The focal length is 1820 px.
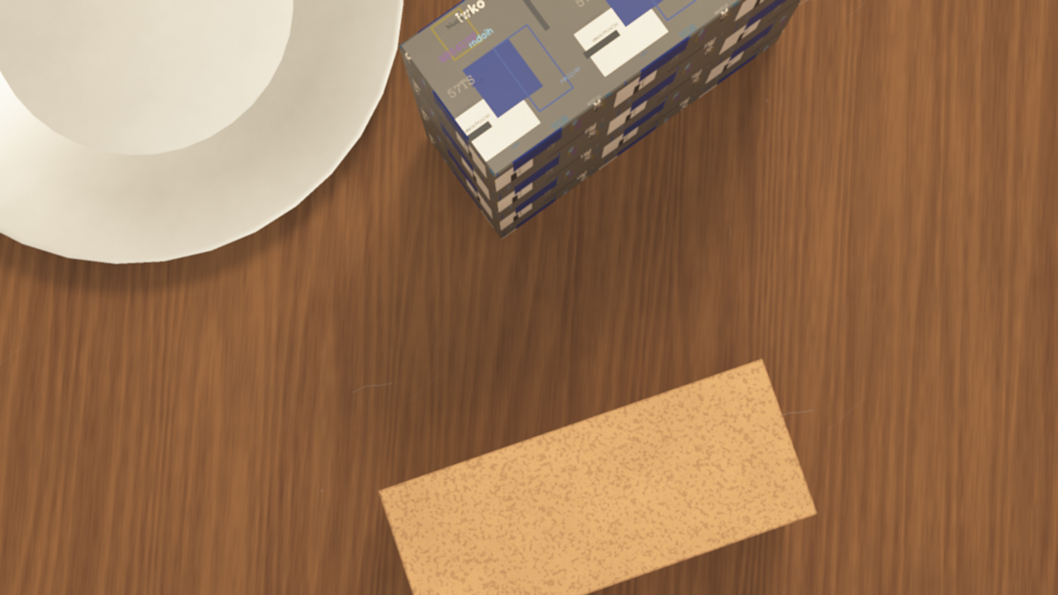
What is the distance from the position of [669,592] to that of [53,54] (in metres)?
0.41

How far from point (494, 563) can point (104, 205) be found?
0.894 ft

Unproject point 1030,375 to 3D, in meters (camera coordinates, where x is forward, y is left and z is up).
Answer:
(0.906, -0.250, -0.039)

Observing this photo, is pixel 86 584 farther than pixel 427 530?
Yes

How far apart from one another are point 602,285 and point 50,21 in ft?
1.01

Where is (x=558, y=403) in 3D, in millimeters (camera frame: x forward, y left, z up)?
(905, -15, -53)

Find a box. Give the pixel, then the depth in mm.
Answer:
(605, 495), 804 mm

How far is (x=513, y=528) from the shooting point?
803mm

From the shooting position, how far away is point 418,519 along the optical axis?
0.80m

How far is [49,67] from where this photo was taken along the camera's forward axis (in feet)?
3.01

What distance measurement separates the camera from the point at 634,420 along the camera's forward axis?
2.648ft

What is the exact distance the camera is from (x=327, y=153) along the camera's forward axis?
2.936 ft

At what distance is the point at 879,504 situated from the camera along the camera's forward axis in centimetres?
90.0

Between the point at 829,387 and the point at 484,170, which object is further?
the point at 829,387

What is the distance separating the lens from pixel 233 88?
36.03 inches

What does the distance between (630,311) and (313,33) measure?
211 millimetres

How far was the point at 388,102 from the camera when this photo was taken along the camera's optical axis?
36.17 inches

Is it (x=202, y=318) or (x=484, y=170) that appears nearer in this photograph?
(x=484, y=170)
